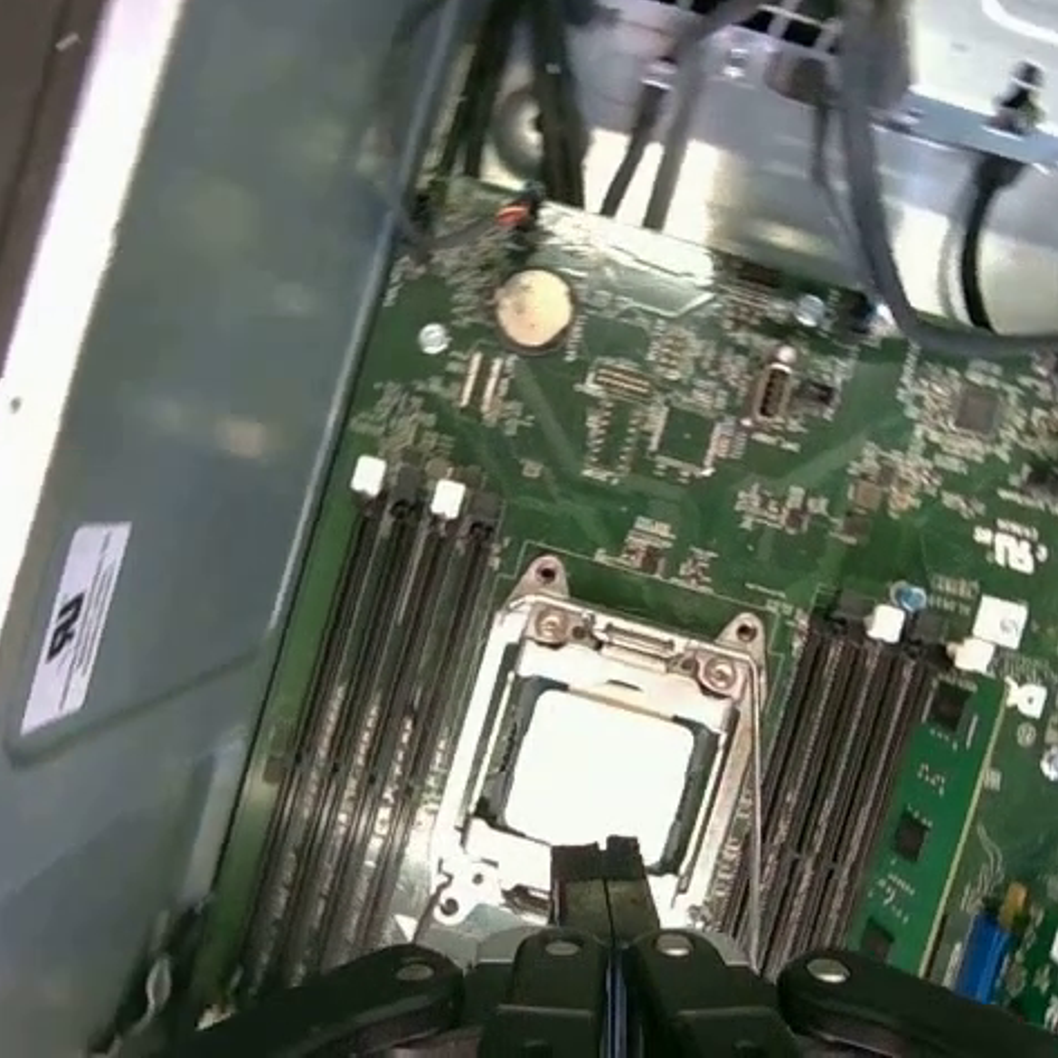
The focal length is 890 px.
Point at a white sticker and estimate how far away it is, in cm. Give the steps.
Pixel: (97, 544)
Opposite edges: (49, 723), (102, 526)
Apparent span = √((102 - 49)² + (723 - 526)²) = 204 px
Physical span ≈ 3.0 cm
Distance from the camera = focal length · physical span / apparent span = 890 · 3.0 / 204 = 13.1 cm
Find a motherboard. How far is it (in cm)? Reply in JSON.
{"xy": [728, 578], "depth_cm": 23.9}
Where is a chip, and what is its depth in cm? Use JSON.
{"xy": [978, 410], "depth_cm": 23.9}
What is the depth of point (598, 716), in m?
0.230
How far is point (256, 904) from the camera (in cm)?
23.7
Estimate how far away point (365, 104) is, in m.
0.188
